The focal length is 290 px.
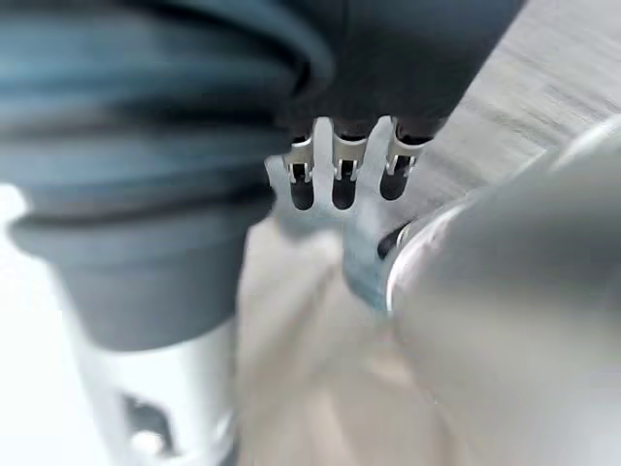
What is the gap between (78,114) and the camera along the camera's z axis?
0.044m

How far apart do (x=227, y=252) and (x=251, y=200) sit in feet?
0.041

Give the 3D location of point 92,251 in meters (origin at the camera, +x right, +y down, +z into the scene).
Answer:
(-0.037, 0.001, 0.051)

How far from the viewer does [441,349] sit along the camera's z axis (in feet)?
0.558

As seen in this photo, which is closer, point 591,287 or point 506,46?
point 591,287

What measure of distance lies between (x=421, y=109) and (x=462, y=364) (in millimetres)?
140

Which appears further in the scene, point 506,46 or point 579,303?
point 506,46

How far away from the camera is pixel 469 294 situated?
15.4cm

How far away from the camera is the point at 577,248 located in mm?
125

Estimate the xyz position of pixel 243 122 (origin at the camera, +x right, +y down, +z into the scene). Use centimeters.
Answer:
(-1.1, -2.3, 5.5)

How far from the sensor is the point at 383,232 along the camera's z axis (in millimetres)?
599

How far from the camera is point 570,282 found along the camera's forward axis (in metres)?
0.124

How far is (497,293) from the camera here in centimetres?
14.2

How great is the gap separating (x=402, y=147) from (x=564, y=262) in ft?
0.285

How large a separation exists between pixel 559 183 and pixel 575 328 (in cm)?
6.7

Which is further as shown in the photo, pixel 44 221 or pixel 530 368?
pixel 530 368

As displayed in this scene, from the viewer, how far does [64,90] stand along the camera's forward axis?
4.2 centimetres

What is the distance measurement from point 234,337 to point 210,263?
0.086 ft

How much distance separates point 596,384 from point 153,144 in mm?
170

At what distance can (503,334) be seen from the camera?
0.140 meters

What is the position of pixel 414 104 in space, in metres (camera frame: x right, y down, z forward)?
(0.031, -0.039, 0.081)

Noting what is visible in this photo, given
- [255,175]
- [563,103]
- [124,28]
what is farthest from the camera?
[563,103]

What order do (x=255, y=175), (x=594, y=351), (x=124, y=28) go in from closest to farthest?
1. (x=124, y=28)
2. (x=255, y=175)
3. (x=594, y=351)
